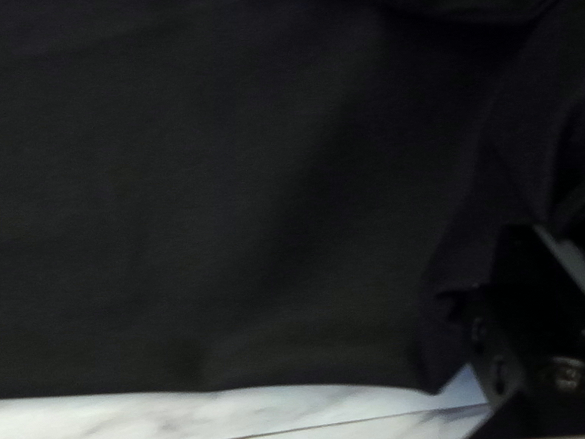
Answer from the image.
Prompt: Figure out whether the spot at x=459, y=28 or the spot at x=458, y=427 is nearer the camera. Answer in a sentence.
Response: Of the spot at x=458, y=427 and the spot at x=459, y=28, the one in front from the camera's view is the spot at x=459, y=28.

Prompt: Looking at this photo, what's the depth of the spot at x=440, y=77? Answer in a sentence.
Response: The spot at x=440, y=77 appears at a camera distance of 23.3 cm.

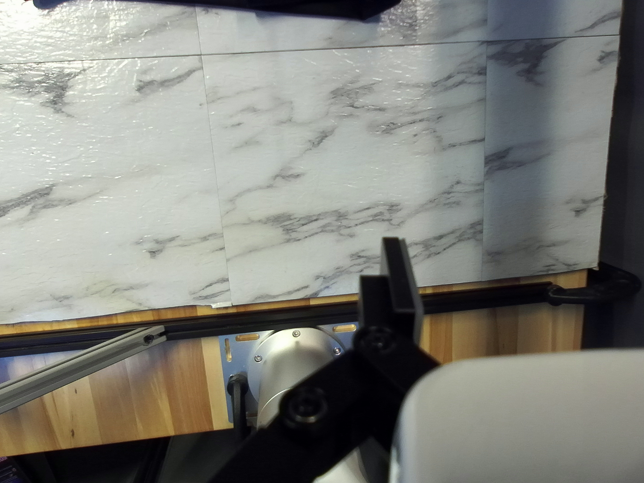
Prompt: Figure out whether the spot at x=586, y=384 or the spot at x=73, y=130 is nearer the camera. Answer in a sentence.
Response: Of the spot at x=73, y=130 and the spot at x=586, y=384, the one in front from the camera's view is the spot at x=586, y=384.

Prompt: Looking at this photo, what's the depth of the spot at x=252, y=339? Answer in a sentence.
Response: The spot at x=252, y=339 appears at a camera distance of 57.3 cm.

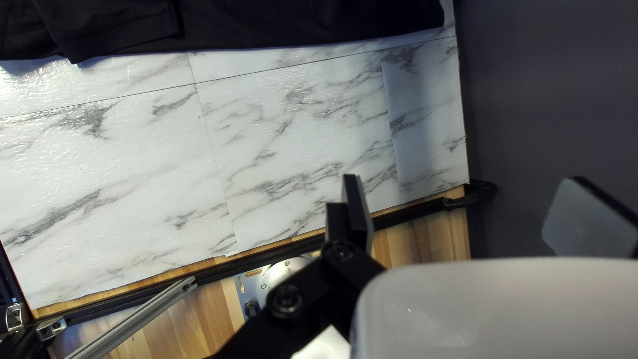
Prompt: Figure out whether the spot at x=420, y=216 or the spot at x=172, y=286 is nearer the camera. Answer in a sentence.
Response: Of the spot at x=172, y=286 and the spot at x=420, y=216, the one in front from the camera's view is the spot at x=172, y=286.

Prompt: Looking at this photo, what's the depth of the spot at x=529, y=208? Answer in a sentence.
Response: The spot at x=529, y=208 appears at a camera distance of 62.2 cm.

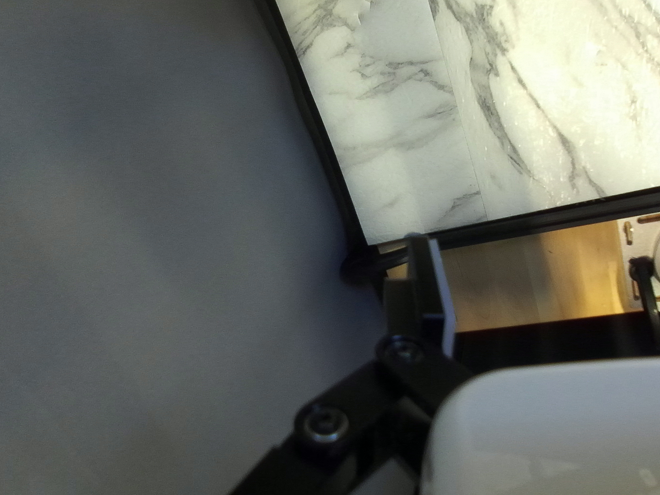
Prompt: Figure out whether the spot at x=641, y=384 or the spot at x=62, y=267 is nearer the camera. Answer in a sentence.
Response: Of the spot at x=62, y=267 and the spot at x=641, y=384, the one in front from the camera's view is the spot at x=641, y=384.

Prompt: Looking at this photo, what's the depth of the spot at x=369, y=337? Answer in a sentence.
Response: The spot at x=369, y=337 appears at a camera distance of 67.7 cm.

